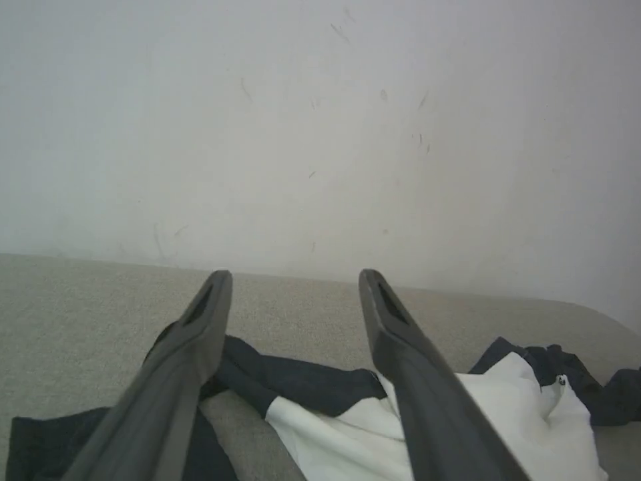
Q1. Looking at this photo, what's the depth of the shirt @ (503, 401)?
A1. 22.5 centimeters

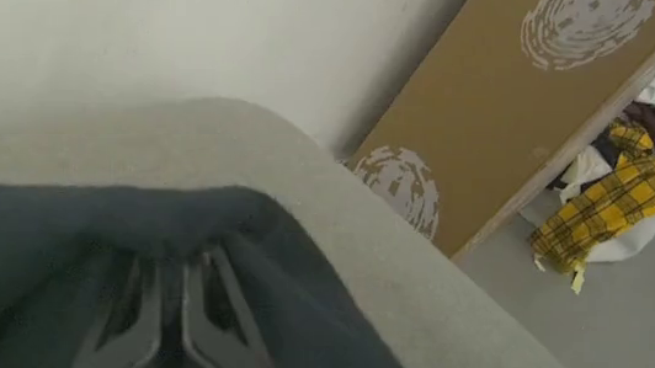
Q2. Looking at this photo, what's the depth of the point at (379, 88)?
A2. 94.3 centimeters

